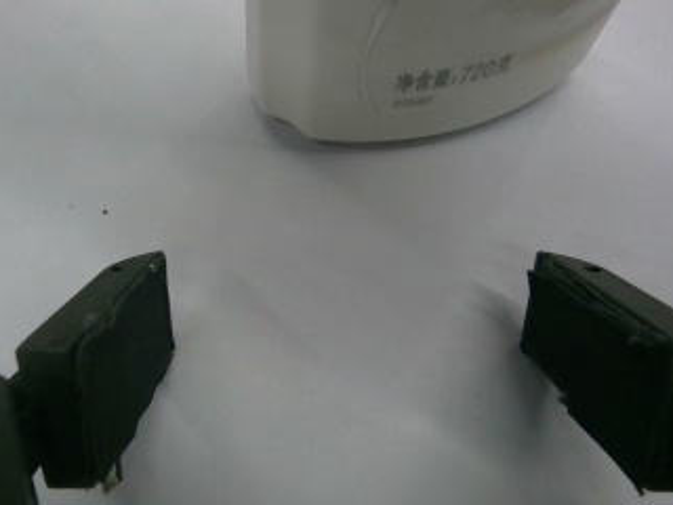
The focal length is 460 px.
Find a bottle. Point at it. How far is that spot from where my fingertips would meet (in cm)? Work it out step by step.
Where the fingertips would meet: pixel (344, 278), depth ≈ 11.2 cm
Bottle: pixel (375, 70), depth ≈ 10.2 cm
Ahead = object depth − fingertip depth = 10.2 − 11.2 = -1.0 cm
Right of the fingertips ≈ 0.6 cm
Down from the fingertips ≈ -4.7 cm
Distance = √(ahead² + right² + down²) = √((-1.0)² + 0.6² + (-4.7)²) = 4.8 cm
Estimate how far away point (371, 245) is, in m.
0.11
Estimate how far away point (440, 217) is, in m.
0.12
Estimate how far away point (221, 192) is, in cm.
12.1
